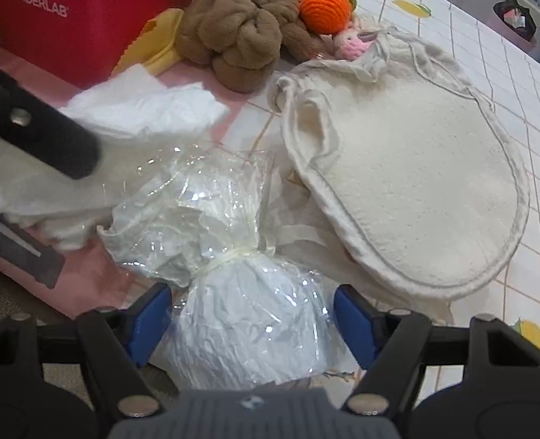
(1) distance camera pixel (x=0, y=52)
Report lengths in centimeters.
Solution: 22.2 centimetres
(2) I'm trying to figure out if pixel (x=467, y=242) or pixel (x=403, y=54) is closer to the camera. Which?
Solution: pixel (x=467, y=242)
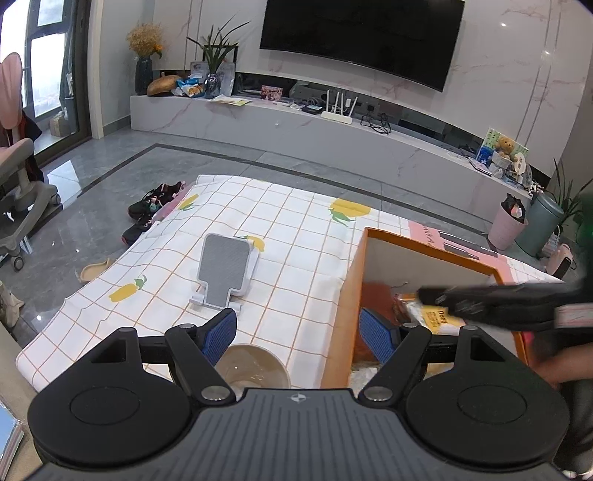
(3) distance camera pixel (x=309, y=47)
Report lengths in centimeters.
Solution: 138.1 centimetres
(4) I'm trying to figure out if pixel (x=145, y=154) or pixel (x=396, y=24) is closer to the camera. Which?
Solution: pixel (x=396, y=24)
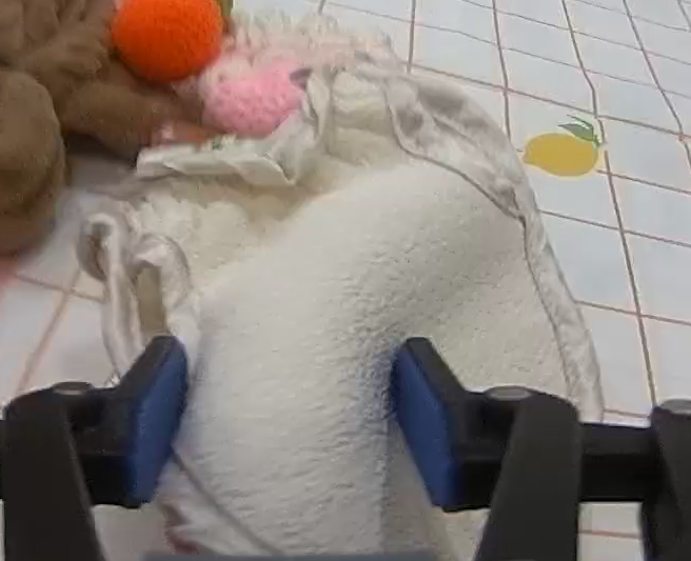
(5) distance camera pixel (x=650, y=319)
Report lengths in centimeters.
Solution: 28.1 centimetres
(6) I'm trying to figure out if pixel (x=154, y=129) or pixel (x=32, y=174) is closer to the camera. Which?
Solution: pixel (x=32, y=174)
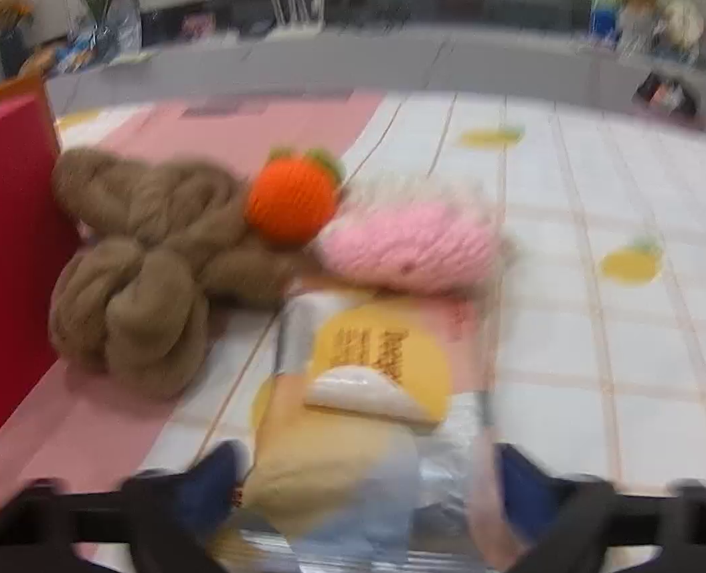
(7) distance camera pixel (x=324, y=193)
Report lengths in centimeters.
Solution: 22.2 centimetres
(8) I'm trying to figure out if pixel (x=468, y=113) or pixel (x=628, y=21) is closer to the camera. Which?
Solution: pixel (x=468, y=113)
